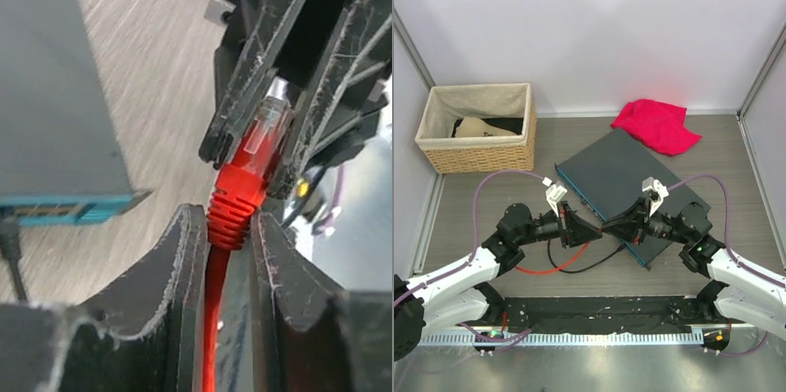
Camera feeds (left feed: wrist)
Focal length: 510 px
What distance separates the spot at (390, 267) from the camera in inches? Return JSON. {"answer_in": 24.2}
How far is the spot at (333, 192) from where the picture was taken in inches? Return JSON. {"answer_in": 23.8}
nearer the camera? the red plug at (257, 149) or the spot at (66, 21)
Return JSON. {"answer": "red plug at (257, 149)"}
Estimate the camera's range to the spot at (66, 292). (in inches) Return JSON. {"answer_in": 13.4}
How far away does the spot at (55, 147) sit from the point where this was shot in inches? Return JSON. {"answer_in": 13.0}
How far does the spot at (164, 15) lie from the point of view of this shot in inches? Return JSON. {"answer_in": 21.7}
depth from camera for the spot at (263, 311)
(in inches) Return JSON. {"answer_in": 3.1}
how far is it the spot at (333, 192) to the red plug at (257, 149)
(in inches) Return JSON. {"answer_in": 19.1}
